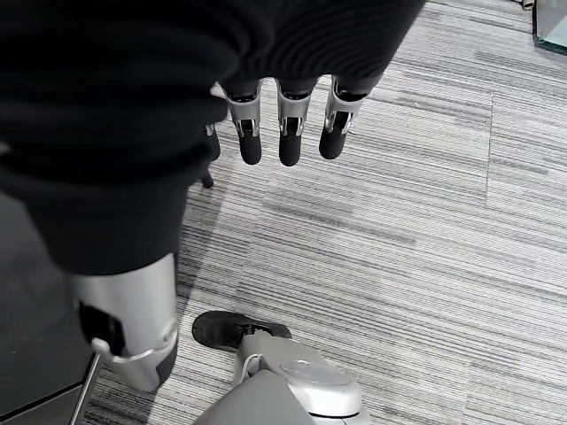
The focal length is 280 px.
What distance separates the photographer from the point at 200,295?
0.566 m

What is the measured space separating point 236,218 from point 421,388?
48.2 cm

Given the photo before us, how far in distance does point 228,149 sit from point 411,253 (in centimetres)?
45.8

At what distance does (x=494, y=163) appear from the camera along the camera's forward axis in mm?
625

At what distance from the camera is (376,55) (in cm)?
8.3

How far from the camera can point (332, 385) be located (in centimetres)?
26.4

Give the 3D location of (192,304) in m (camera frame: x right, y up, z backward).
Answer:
(-0.156, -0.159, -0.562)

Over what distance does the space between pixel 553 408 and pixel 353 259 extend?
1.499 ft

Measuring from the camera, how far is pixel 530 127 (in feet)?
2.114

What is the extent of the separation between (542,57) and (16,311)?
1.107m

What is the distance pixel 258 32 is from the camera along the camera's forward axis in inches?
2.41

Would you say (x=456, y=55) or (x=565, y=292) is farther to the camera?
(x=456, y=55)

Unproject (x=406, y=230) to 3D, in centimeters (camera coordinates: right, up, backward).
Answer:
(28.5, -1.2, -59.0)

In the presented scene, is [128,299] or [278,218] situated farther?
[278,218]

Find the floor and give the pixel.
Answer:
[424, 220]

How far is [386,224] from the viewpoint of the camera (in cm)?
59.4

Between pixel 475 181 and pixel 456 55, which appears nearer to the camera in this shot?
pixel 475 181

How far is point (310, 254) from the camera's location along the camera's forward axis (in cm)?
58.0
